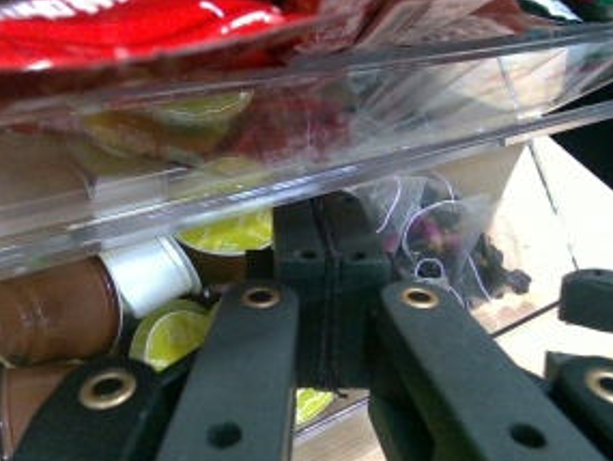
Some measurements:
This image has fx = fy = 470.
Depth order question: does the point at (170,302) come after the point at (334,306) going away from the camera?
yes
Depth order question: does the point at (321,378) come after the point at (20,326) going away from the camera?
no
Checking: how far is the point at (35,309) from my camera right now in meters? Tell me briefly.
The point at (35,309) has a depth from the camera of 0.155 metres.
